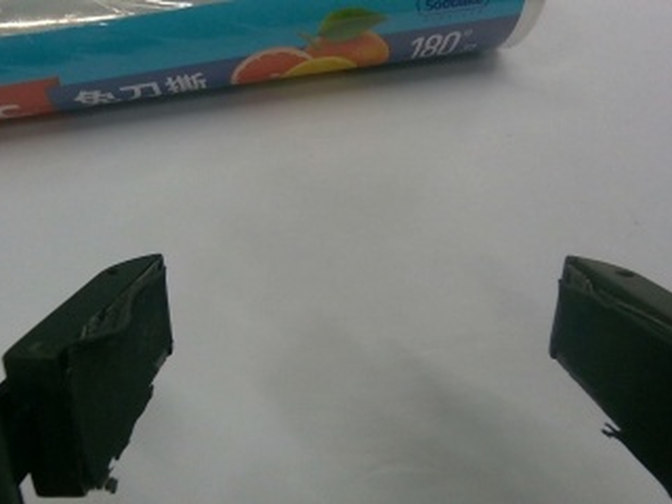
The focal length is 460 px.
The distance from the camera to the roll @ (190, 53) is 17.1 cm.
Between the surface at (479, 360) and the surface at (202, 217), the one closer to the camera is the surface at (479, 360).
Along the camera's viewing axis, the surface at (511, 349) is 13.5 cm out.
The actual distance between the surface at (202, 217) and the surface at (406, 139) is close to 8.4 cm.
The actual distance between the surface at (479, 360) and the roll @ (190, 53) is close to 14.9 cm.
The actual distance between the surface at (507, 284) and the surface at (511, 349) is close to 2.2 cm.
The surface at (490, 112) and the surface at (429, 467) differ in depth, and the closer of them is the surface at (429, 467).
Measured from the camera, the surface at (507, 284) is 14.6 cm away.
